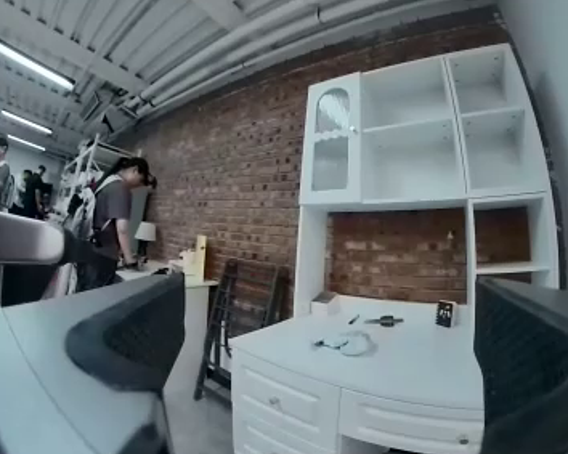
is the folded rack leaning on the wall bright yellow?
No, the rack leaning there is dark, roughly black.
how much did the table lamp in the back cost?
Can't tell the lamp's price from a photo.
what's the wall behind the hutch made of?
Looks like brick.
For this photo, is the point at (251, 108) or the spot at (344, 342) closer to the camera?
the spot at (344, 342)
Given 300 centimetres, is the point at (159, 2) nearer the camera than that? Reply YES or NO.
YES
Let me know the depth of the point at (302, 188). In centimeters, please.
approximately 110 centimetres
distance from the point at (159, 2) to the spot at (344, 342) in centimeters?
approximately 272 centimetres
